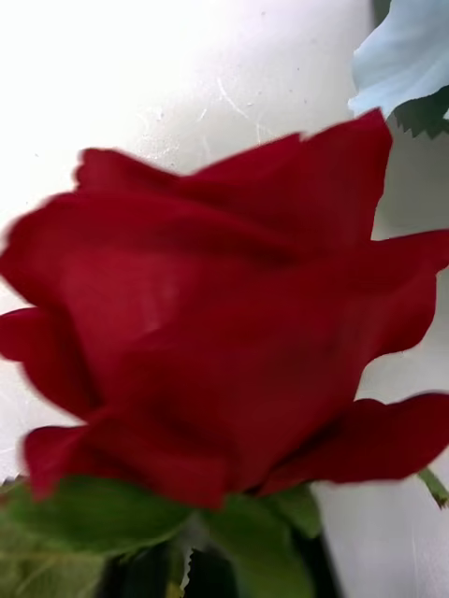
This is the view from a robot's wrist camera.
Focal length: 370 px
Input: Distance of the point at <14, 435> from the lens?
Output: Close to 11.3 centimetres.
Input: Depth reading at the point at <232, 46>?
Output: Its depth is about 11.5 centimetres.
Input: how far the point at <140, 2> from the point at <303, 49>
Output: Approximately 5.4 centimetres.
